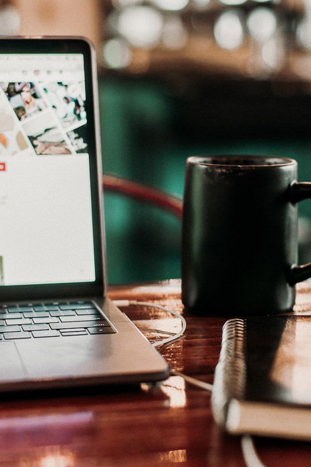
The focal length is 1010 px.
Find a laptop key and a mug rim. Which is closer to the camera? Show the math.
Laptop key: pixel (79, 324), depth ~ 70.0 cm
Mug rim: pixel (241, 157), depth ~ 82.6 cm
Comparison: 70.0 < 82.6
Closer: laptop key
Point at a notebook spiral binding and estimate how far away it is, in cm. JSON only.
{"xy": [229, 369], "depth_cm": 59.1}
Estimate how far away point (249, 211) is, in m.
0.748
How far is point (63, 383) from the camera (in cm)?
60.3
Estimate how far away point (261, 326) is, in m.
0.667
